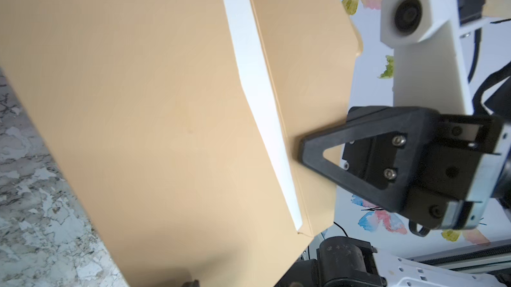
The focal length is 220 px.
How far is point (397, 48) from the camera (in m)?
0.14
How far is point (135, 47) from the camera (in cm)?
6.8
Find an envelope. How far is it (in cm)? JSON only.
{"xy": [116, 51], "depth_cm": 6.5}
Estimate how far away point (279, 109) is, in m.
0.12
